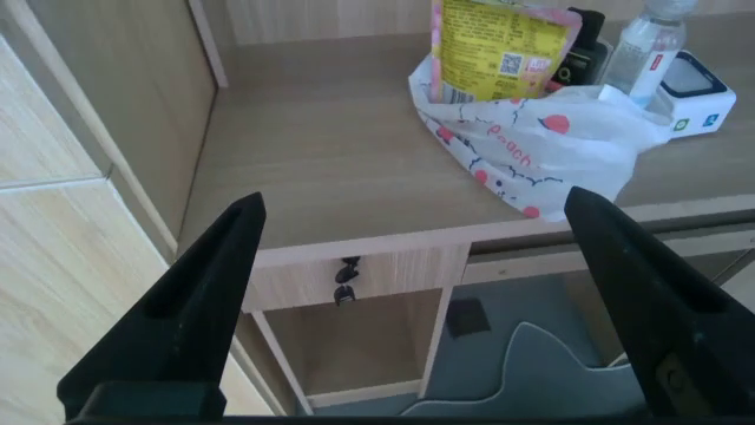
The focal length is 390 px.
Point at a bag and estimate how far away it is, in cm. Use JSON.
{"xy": [538, 146], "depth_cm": 37.1}
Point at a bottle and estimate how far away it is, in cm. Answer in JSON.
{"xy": [654, 36], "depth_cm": 36.3}
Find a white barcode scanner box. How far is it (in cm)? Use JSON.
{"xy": [693, 98], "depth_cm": 46.9}
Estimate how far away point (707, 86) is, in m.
0.482
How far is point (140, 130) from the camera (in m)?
0.334
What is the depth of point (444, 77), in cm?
49.0
